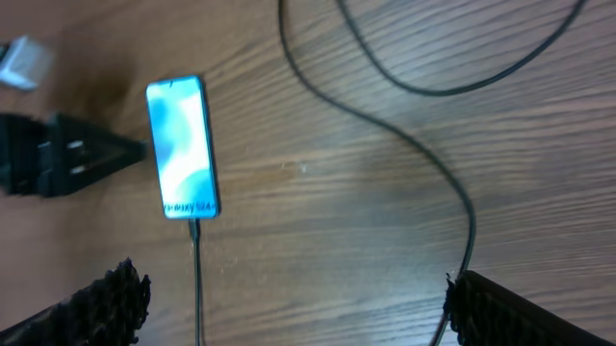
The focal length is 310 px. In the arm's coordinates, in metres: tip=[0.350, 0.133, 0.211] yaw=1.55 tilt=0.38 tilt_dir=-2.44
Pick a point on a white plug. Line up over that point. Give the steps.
White plug: at (26, 58)
Going straight down, the gripper lands at: (364, 176)
Offset right in the image ≈ -0.275 m
Offset up in the image ≈ 0.104 m
Image right, in the arm's axes = (cos(yaw), sin(yaw)) = (cos(1.55), sin(1.55)) = (0.021, 1.000)
Image up, in the arm's axes = (-sin(yaw), cos(yaw)) = (-1.000, 0.021)
Move = offset right × image right + offset up × image up = -0.275 × (0.021, 1.000) + 0.104 × (-1.000, 0.021) = (-0.110, -0.273) m
Goal = tip + move = (0.350, 0.133) + (-0.110, -0.273) = (0.240, -0.140) m
Length of the move = √((-0.110)² + (-0.273)²) = 0.294 m
Lined up before moving (within 0.02 m)? 0.294 ≥ 0.02, so no
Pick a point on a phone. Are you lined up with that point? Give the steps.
Phone: at (174, 95)
Going straight down, the gripper lands at: (364, 176)
Offset right in the image ≈ -0.208 m
Offset up in the image ≈ 0.081 m
Image right, in the arm's axes = (cos(yaw), sin(yaw)) = (cos(1.55), sin(1.55)) = (0.021, 1.000)
Image up, in the arm's axes = (-sin(yaw), cos(yaw)) = (-1.000, 0.021)
Move = offset right × image right + offset up × image up = -0.208 × (0.021, 1.000) + 0.081 × (-1.000, 0.021) = (-0.085, -0.206) m
Goal = tip + move = (0.350, 0.133) + (-0.085, -0.206) = (0.265, -0.073) m
Length of the move = √((-0.085)² + (-0.206)²) = 0.223 m
Lined up (within 0.02 m)? 0.223 ≥ 0.02, so no
